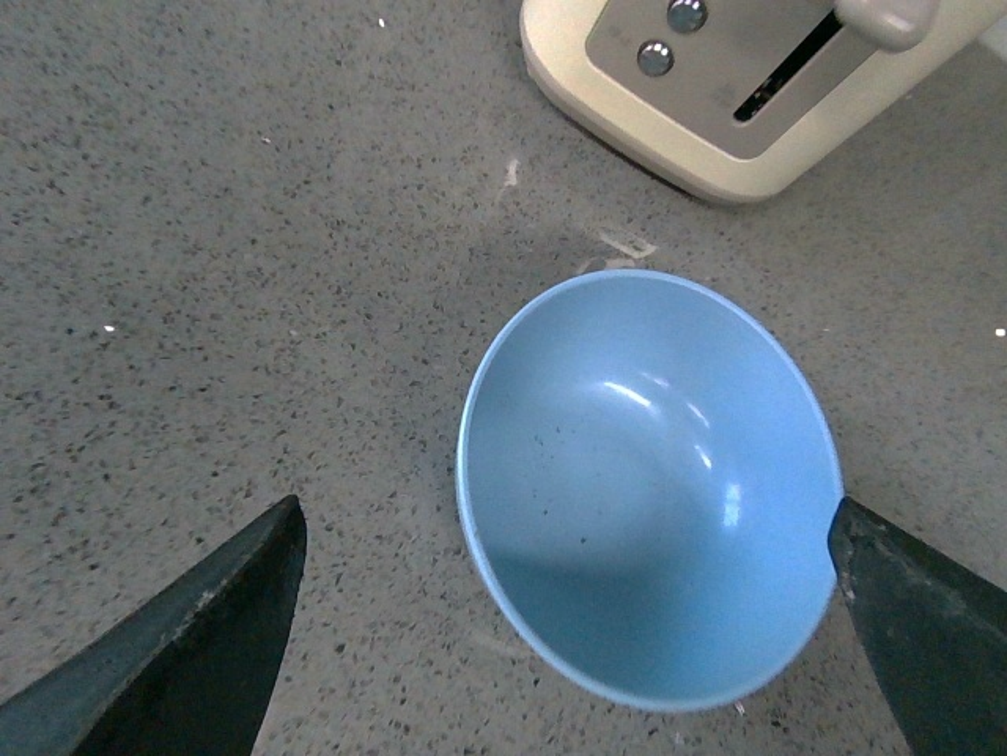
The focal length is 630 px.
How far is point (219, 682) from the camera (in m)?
0.075
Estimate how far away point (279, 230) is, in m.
0.234
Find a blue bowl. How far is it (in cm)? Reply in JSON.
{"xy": [652, 484], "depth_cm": 24.7}
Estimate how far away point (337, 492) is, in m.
0.212
